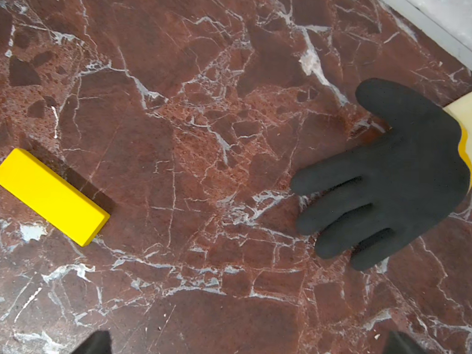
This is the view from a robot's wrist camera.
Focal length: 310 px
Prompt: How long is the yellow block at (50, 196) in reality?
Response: 9.4 centimeters.

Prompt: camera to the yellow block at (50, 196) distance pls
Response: 25.8 centimeters.

